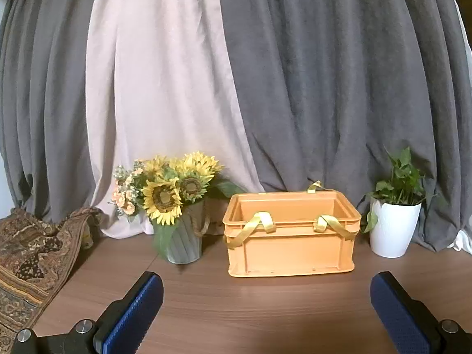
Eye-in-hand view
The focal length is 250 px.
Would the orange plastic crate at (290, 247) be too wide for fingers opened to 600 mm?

no

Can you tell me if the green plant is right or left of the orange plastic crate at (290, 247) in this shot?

right

